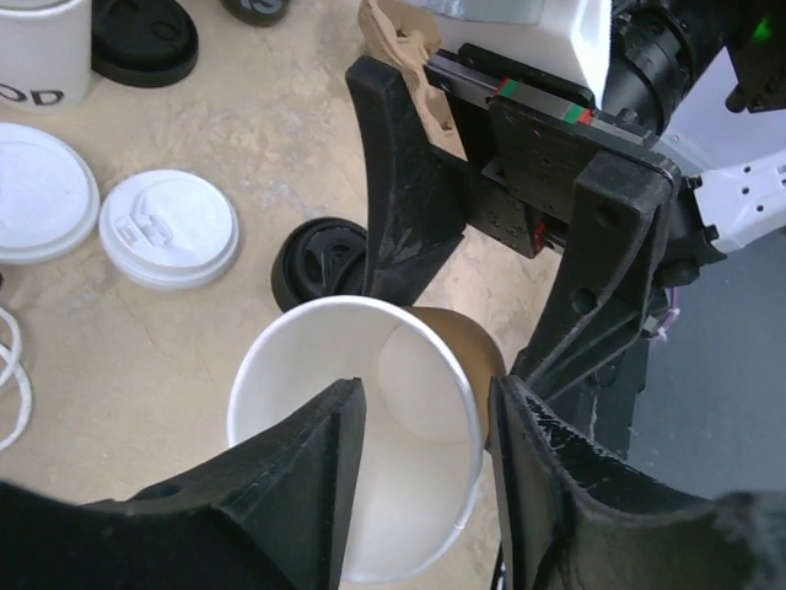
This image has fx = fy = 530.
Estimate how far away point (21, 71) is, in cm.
32.3
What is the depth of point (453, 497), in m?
0.17
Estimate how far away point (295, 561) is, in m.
0.08
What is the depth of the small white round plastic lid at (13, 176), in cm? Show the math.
Real size: about 8.7 cm
Edges: (13, 124), (13, 263)
Size in the image = 263 - 124 = 139 px
Distance from the camera = focal length * real size / size in the image = 530 * 8.7 / 139 = 33.2 cm
